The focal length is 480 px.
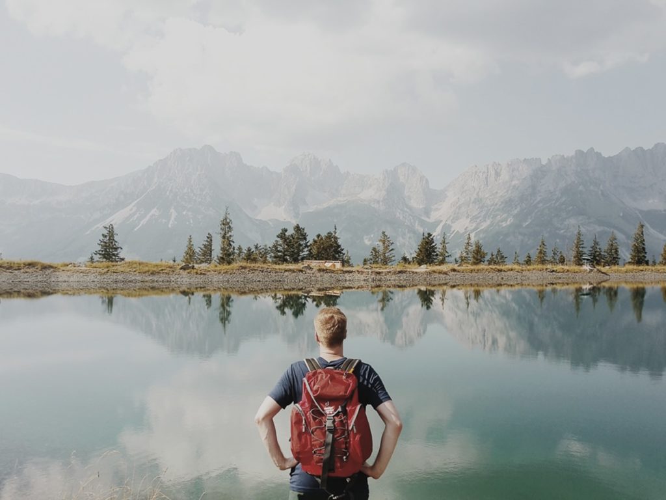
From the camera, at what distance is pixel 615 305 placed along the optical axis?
4975cm

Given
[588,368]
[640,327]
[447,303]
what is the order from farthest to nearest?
[447,303], [640,327], [588,368]

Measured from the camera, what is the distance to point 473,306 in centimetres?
4906

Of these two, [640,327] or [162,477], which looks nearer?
[162,477]

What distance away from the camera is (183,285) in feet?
254

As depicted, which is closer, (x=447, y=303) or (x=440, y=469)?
(x=440, y=469)

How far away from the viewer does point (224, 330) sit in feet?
111

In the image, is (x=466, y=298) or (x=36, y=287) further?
(x=36, y=287)

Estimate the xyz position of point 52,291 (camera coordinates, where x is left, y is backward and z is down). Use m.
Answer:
(37.69, -64.62, 5.63)

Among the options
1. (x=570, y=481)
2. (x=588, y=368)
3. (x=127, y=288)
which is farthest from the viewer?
(x=127, y=288)

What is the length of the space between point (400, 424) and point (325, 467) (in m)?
0.84

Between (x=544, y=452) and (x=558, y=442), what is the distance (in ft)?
3.37

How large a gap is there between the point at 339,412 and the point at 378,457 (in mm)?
887

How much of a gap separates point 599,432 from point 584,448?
176cm

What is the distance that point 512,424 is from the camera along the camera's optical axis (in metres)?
14.0

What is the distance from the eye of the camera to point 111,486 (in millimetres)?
10039

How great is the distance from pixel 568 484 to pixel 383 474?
387 centimetres

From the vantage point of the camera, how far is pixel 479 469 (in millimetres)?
10719

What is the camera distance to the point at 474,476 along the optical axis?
34.0 ft

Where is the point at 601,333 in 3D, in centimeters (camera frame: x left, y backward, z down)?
(-1835, -3291, 567)

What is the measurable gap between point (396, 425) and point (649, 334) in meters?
34.4

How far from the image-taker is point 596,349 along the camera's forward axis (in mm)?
27625

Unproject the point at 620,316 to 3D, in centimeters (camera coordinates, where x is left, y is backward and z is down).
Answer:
(-2461, -4116, 565)
